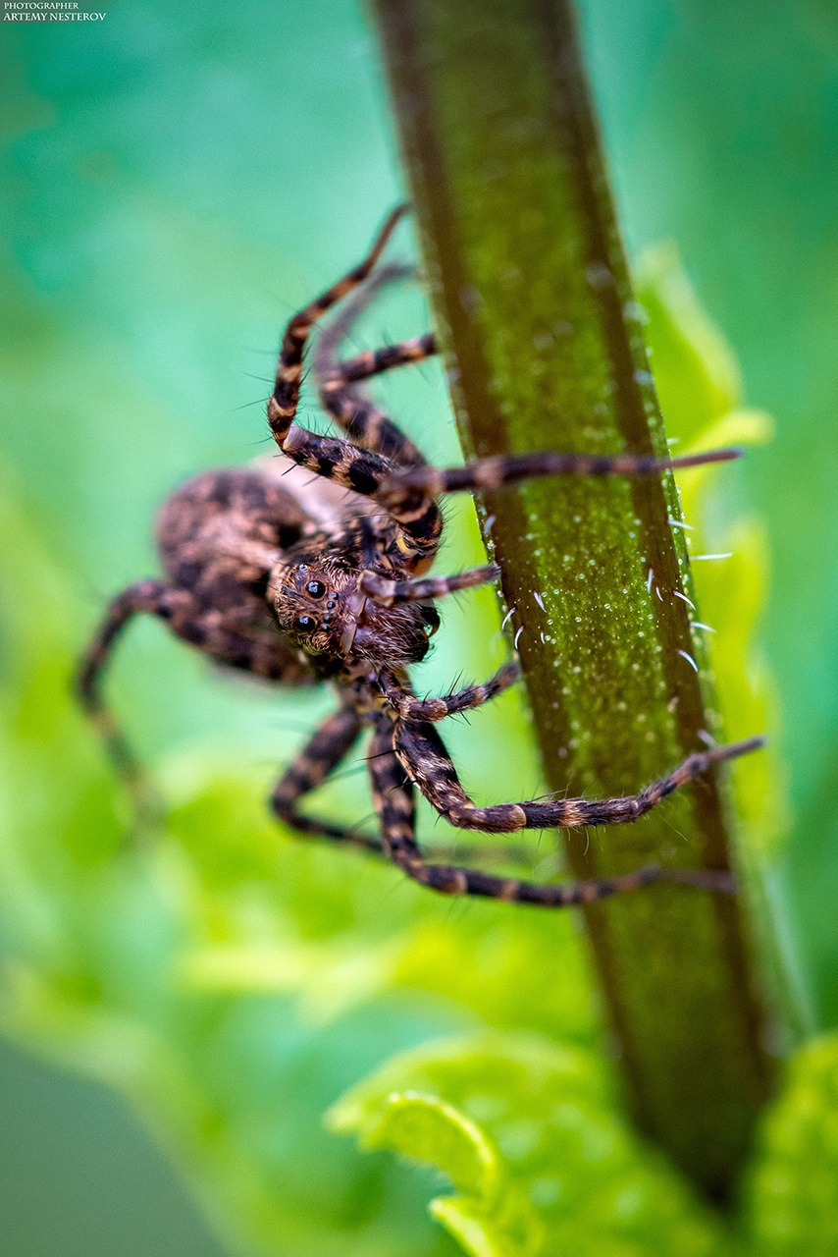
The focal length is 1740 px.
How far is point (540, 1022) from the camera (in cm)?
3.4
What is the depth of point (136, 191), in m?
0.050
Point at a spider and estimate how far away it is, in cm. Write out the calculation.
Position in the image: (364, 604)
Endpoints: (285, 337), (541, 905)
Apparent span = √((541 - 285)² + (905 - 337)²) = 623 px
Real span ≈ 1.4 cm
Depth = focal length · real span / apparent span = 1740 · 1.4 / 623 = 3.9 cm
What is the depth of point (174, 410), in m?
0.047
